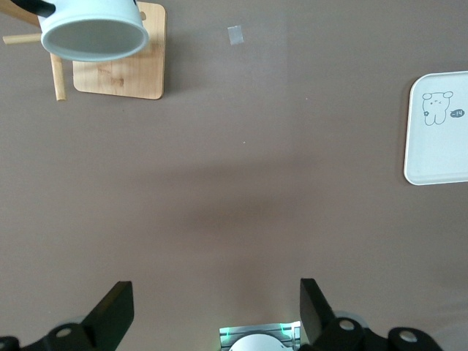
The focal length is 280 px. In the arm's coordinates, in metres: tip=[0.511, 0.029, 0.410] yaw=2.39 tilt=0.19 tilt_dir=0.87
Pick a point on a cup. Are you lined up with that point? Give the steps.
Cup: at (92, 33)
Spot straight below the gripper: (228, 152)
Offset right in the image ≈ -0.140 m
Offset up in the image ≈ 0.177 m
Image right, in the arm's axes = (cos(yaw), sin(yaw)) = (cos(2.39), sin(2.39)) = (-0.731, 0.683)
Image up, in the arm's axes = (-sin(yaw), cos(yaw)) = (-0.683, -0.731)
Move = offset right × image right + offset up × image up = -0.140 × (-0.731, 0.683) + 0.177 × (-0.683, -0.731) = (-0.019, -0.225) m
Target = tip + move = (0.511, 0.029) + (-0.019, -0.225) = (0.492, -0.196) m
Length of the move = √((-0.019)² + (-0.225)²) = 0.226 m
Lined up (within 0.02 m)? 0.226 ≥ 0.02, so no
